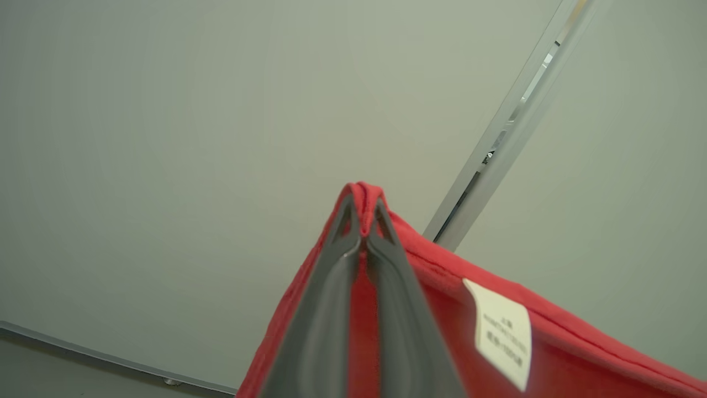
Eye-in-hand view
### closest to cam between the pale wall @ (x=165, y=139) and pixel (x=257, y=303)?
The pale wall @ (x=165, y=139), by the look of it.

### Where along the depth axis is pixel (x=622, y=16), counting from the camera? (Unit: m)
Approximately 0.448 meters.

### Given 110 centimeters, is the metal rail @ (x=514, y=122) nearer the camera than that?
yes

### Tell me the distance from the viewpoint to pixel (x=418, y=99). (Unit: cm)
Pixel (x=418, y=99) sits about 46.4 centimeters away.

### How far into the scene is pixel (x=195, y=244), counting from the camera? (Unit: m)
0.487 meters or so.

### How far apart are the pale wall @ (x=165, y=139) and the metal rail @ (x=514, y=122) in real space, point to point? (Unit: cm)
Just about 61.2 centimeters.

